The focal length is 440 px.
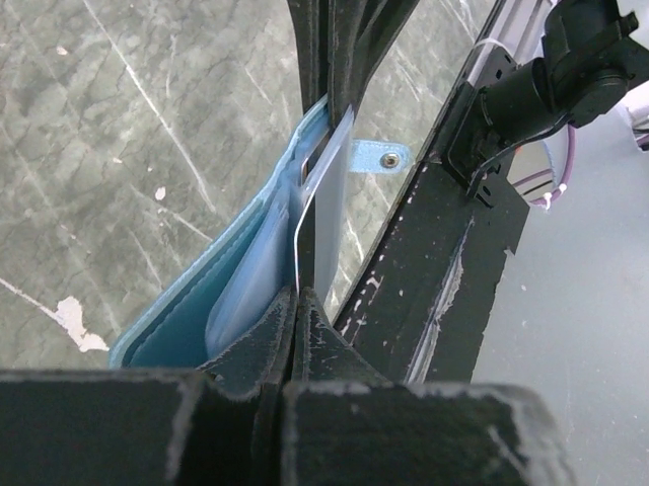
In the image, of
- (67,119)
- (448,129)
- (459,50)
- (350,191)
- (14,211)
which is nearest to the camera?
(14,211)

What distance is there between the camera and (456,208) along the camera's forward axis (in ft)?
1.251

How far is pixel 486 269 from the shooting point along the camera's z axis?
1.238 feet

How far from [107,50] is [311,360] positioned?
251 mm

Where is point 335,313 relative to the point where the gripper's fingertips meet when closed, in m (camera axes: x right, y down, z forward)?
(0.015, 0.028, 0.143)

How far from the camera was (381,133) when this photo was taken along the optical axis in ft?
1.178

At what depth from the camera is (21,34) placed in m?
0.231

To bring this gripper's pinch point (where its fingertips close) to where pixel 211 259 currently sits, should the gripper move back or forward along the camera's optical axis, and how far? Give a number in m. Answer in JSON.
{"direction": "back", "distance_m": 0.029}

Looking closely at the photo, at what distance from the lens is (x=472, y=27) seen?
0.477 metres

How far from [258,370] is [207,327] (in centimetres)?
4.3

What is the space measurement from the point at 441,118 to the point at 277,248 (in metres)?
0.322

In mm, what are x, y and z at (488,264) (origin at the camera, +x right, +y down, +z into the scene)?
(142, 19, 380)

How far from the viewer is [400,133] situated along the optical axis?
37.0cm

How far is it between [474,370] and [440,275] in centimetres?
7.7

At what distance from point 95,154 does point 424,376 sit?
0.252m

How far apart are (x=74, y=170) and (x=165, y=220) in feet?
0.172

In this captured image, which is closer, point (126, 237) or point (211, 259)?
point (211, 259)

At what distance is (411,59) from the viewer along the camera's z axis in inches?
15.96

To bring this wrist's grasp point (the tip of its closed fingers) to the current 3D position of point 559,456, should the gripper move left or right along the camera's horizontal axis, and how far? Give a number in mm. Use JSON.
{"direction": "right", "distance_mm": 25}

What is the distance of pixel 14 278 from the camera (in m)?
0.202

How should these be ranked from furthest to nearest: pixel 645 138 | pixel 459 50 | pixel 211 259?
pixel 645 138, pixel 459 50, pixel 211 259

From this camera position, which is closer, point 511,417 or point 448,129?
point 511,417

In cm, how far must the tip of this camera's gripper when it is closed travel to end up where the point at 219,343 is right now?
4.1

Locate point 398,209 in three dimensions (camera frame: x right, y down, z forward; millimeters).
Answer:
(58, -27, 346)

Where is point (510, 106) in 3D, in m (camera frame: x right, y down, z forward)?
(0.168, -0.123, 0.395)

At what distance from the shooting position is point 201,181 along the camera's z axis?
0.265 meters

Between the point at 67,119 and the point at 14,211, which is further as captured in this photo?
the point at 67,119
